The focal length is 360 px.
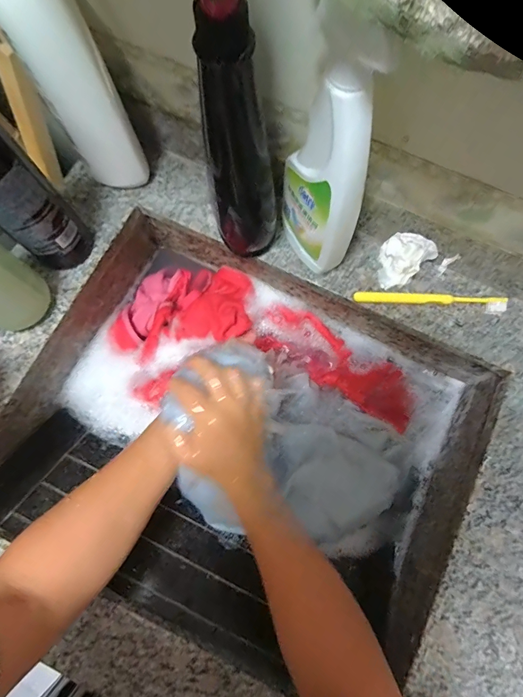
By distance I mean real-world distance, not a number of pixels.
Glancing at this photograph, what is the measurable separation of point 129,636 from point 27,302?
0.359 metres

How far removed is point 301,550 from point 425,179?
37.1 cm

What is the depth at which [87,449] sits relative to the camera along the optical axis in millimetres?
466

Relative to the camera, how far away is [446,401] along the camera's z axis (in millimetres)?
500

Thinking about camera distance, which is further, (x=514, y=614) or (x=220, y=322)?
(x=220, y=322)

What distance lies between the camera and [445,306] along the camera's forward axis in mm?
417

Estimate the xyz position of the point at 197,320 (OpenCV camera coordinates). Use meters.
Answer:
(-0.089, -0.038, 0.507)

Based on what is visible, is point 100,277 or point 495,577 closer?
point 495,577

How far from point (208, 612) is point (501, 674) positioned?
295 millimetres

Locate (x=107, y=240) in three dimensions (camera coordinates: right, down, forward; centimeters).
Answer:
(-18.8, -13.0, 45.4)

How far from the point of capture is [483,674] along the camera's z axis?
316 mm

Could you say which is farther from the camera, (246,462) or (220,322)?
(220,322)

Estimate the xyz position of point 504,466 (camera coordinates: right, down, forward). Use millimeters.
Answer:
(263, 128, 367)

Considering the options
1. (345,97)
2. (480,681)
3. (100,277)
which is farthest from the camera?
(100,277)

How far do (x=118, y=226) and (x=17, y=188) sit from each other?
0.134 metres

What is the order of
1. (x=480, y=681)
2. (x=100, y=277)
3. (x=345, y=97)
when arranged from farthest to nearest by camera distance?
(x=100, y=277)
(x=480, y=681)
(x=345, y=97)

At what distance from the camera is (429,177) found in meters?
0.340

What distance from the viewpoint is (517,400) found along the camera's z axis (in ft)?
1.268

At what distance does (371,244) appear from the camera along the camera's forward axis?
1.462ft

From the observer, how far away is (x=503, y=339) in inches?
16.00

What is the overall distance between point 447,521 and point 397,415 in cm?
15.2

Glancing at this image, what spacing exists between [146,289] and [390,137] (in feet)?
1.208

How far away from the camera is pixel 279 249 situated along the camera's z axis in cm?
44.7
